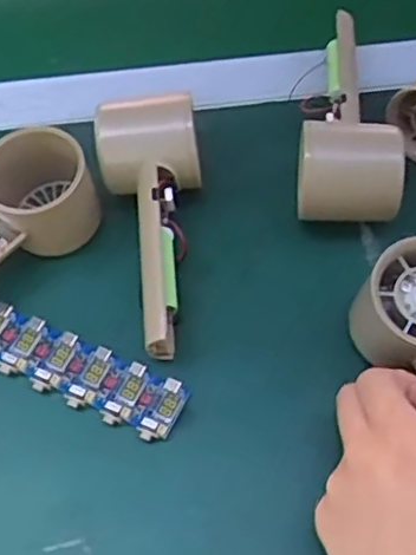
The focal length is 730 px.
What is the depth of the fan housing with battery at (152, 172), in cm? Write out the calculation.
Edge pixels: (138, 98), (172, 359)
Real size ≈ 15.1 cm
Size in the image = √((172 - 138)² + (359 - 98)²) = 263 px
Distance from the camera = focal length · real size / size in the image = 730 · 15.1 / 263 = 41.9 cm
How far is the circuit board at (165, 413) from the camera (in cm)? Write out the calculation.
Edge pixels: (181, 381), (142, 440)
Real size ≈ 3.6 cm
Size in the image = √((181 - 142)² + (440 - 381)²) = 71 px
Distance from the camera = focal length · real size / size in the image = 730 · 3.6 / 71 = 37.0 cm
